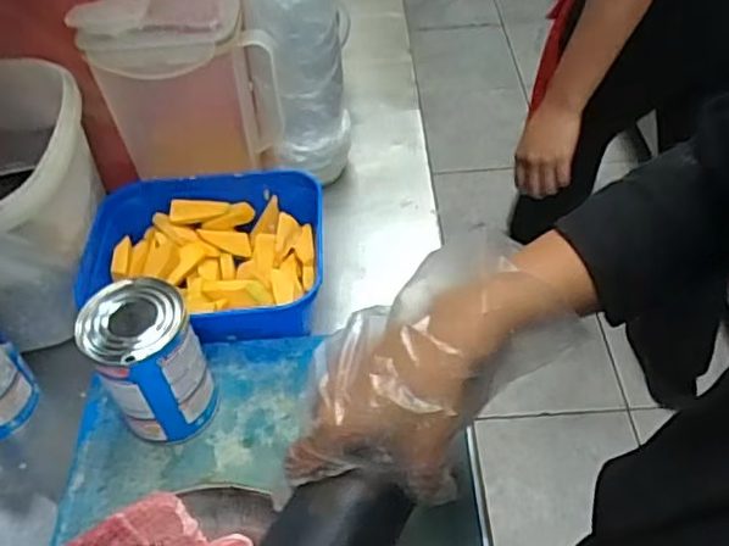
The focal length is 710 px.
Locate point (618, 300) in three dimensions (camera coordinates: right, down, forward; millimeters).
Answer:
(143, 15, 401)

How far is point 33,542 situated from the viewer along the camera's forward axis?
20.20 inches

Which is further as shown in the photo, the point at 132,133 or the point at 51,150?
the point at 132,133

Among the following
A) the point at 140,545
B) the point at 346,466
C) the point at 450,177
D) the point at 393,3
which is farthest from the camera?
the point at 450,177

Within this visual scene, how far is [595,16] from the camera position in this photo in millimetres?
807

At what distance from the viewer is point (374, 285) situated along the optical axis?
663 mm

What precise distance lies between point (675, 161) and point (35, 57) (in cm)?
53.1

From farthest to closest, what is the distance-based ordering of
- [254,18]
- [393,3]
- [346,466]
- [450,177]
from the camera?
[450,177], [393,3], [254,18], [346,466]

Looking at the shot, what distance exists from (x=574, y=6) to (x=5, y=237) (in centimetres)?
88.9

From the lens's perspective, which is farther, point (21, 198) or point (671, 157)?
point (21, 198)

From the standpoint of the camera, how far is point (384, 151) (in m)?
0.79

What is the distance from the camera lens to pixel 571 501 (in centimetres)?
135.9

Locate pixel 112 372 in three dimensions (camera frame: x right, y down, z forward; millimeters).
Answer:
(-165, 65, 468)

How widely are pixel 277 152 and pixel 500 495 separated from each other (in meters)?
0.95

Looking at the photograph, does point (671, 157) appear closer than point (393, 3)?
Yes

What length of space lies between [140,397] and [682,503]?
364 mm

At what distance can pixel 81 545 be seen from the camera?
45.8 cm

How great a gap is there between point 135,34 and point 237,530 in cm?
37.9

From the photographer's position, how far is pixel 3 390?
546mm

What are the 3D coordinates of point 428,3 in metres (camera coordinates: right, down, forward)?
(0.235, -0.992, 2.621)

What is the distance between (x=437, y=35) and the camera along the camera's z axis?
249.1 centimetres

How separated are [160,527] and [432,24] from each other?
7.684 feet

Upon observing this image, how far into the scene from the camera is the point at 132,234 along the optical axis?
662 millimetres
